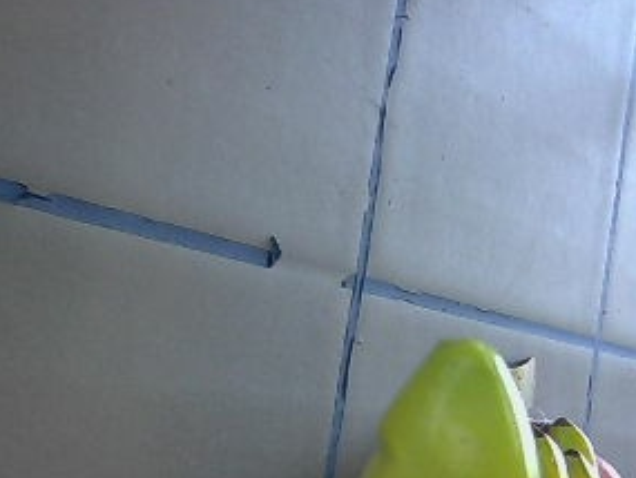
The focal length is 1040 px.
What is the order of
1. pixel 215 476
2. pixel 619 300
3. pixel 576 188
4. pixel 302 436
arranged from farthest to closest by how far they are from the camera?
pixel 619 300
pixel 576 188
pixel 302 436
pixel 215 476

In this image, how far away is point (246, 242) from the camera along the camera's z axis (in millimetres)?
575

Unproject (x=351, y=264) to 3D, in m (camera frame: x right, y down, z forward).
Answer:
(0.021, 0.016, 0.659)

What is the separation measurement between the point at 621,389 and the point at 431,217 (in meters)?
0.409

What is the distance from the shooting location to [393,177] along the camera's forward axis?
69.4cm

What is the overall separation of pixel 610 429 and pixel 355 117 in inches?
20.39

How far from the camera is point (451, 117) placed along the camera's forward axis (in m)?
0.752

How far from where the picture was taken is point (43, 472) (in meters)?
0.466

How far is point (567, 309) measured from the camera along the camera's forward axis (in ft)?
3.052

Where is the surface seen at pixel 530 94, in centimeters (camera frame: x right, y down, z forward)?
(16.6, -11.3, 84.7)

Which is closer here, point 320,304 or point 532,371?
point 320,304

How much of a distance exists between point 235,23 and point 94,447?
0.774ft

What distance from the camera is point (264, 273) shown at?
1.933 ft

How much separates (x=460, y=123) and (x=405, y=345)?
16.7 centimetres

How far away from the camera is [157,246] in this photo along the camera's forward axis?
20.49 inches

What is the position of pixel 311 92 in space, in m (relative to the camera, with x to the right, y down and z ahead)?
(-0.004, -0.086, 0.618)

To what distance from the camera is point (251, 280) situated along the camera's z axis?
1.904ft

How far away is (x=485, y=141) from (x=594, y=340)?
0.921ft

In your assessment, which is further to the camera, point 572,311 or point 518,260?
point 572,311

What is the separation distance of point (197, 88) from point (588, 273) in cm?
53.2

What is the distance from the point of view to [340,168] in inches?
25.39

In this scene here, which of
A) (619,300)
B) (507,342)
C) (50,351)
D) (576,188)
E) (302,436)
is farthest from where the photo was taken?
(619,300)

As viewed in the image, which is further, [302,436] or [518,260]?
[518,260]
